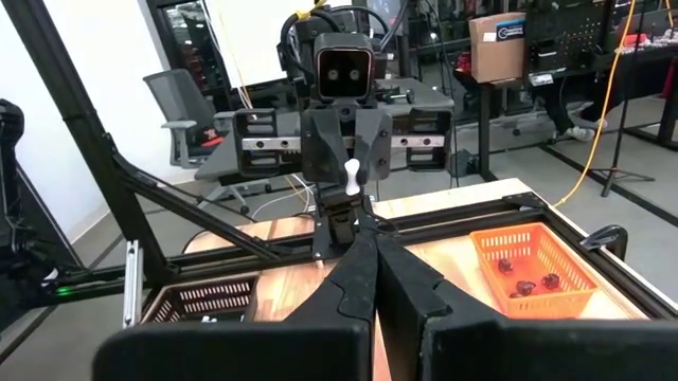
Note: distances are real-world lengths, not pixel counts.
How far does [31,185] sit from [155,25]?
181.7 cm

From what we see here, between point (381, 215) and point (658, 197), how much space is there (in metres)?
2.228

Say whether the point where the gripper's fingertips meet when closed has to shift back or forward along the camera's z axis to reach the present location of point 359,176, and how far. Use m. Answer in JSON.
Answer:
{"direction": "forward", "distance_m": 0.116}

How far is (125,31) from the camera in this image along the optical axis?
2.885 metres

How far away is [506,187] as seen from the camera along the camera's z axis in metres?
0.749

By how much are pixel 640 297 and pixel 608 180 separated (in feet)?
7.417

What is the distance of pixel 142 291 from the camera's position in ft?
2.070

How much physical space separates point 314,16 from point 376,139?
5.53 inches

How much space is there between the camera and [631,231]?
5.957ft

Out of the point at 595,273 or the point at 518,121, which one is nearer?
the point at 595,273

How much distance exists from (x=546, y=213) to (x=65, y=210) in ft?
10.287

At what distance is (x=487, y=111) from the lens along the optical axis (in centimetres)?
244.0

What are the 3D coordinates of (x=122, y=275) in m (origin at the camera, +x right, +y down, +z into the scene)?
(-0.446, 0.171, 0.679)

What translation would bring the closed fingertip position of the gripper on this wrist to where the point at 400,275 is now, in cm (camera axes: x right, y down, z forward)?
(0.2, 0.0, -3.4)

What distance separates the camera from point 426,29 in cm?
347.1

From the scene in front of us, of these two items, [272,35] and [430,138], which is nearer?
[430,138]

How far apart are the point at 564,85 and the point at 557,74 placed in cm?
17.9

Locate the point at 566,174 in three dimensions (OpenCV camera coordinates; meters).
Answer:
(1.596, -0.116, 2.460)

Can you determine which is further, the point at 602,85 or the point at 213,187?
the point at 213,187

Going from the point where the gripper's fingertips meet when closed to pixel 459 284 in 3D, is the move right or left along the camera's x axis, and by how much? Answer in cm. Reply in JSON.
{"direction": "right", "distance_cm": 16.5}

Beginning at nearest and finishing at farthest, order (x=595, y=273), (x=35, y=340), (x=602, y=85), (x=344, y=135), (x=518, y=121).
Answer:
(x=344, y=135) → (x=595, y=273) → (x=35, y=340) → (x=602, y=85) → (x=518, y=121)

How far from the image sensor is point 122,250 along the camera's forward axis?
259.9 centimetres

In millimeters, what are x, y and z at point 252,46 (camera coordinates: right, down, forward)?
(-793, -1233, 2915)

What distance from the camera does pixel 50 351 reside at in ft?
5.628

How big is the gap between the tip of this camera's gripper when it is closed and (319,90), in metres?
0.219

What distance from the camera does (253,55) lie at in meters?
2.950

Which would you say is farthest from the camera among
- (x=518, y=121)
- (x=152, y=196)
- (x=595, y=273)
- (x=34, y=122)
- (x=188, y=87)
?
(x=518, y=121)
